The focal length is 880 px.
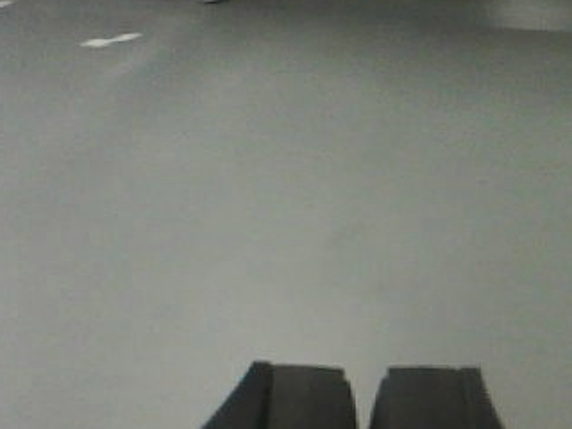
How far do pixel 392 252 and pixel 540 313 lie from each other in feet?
1.131

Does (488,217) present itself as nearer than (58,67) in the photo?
Yes

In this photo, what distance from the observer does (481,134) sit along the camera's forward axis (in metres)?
2.072

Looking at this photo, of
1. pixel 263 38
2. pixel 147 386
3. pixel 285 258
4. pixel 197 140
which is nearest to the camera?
pixel 147 386

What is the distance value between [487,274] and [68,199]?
0.848 m

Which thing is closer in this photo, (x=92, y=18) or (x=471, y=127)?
(x=471, y=127)

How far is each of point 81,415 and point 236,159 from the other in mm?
867

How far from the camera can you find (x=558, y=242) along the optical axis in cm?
166.1

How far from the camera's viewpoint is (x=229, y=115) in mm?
2163

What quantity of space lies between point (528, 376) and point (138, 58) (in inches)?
57.06

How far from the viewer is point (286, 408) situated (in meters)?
0.113

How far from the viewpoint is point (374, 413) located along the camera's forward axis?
0.363ft

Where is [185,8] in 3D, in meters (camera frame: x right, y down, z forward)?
(-0.297, -0.611, 2.643)

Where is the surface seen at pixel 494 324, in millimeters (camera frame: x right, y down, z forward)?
(344, 182, 1439)

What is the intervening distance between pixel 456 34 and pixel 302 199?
902mm

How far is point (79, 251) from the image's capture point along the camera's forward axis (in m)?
1.657

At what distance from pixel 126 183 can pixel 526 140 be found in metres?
0.908

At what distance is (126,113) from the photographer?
7.138 ft

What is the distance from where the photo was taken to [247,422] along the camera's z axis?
4.29 inches

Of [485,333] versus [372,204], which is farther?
[372,204]

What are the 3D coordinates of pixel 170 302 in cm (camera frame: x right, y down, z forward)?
(-20.5, 15.9, 159.2)

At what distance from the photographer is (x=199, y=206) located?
6.190 feet

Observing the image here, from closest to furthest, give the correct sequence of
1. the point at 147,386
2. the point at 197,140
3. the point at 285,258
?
the point at 147,386 < the point at 285,258 < the point at 197,140
